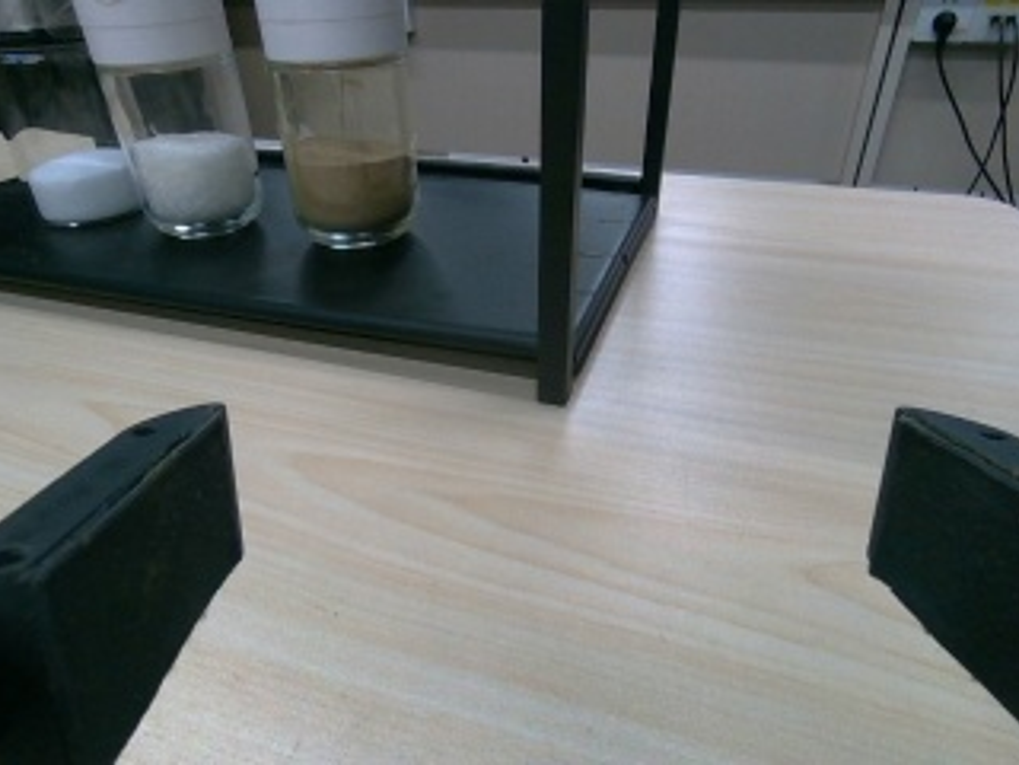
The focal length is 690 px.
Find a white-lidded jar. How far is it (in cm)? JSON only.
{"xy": [160, 43], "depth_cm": 28.9}
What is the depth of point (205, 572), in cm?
8.5
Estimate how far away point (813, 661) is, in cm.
15.0
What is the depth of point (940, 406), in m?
0.23
